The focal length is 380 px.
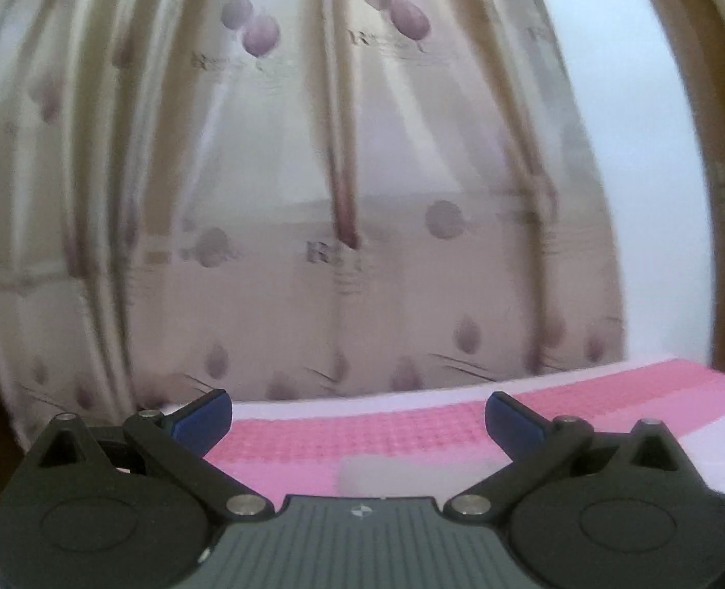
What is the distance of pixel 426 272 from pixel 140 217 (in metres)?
0.562

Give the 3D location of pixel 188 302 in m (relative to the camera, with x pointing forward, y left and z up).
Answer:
(0.713, 0.349, -0.015)

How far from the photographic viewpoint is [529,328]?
29.29 inches

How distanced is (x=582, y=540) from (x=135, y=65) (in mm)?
931

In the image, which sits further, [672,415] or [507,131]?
[507,131]

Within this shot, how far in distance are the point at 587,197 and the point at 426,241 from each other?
37.0 centimetres

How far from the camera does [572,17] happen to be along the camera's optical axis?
0.664m

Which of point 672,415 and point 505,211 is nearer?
point 672,415

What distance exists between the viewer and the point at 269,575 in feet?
0.141

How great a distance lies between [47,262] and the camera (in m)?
0.633

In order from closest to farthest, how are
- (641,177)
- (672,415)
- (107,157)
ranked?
(672,415)
(107,157)
(641,177)

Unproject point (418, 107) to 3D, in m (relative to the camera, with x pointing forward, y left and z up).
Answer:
(0.695, -0.111, 0.373)

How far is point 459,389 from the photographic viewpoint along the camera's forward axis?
2.434ft

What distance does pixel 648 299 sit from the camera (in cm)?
74.6

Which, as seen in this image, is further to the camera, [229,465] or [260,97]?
[260,97]

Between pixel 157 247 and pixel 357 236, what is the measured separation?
0.387 metres

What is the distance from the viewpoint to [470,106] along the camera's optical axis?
691mm

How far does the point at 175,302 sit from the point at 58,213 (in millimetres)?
344

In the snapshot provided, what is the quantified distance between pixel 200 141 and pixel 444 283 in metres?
0.566

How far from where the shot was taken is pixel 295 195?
2.318 feet

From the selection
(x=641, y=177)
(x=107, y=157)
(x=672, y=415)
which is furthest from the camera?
(x=641, y=177)

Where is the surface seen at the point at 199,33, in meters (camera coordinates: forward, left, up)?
(0.665, 0.369, 0.597)

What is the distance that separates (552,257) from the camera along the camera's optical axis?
2.296 feet
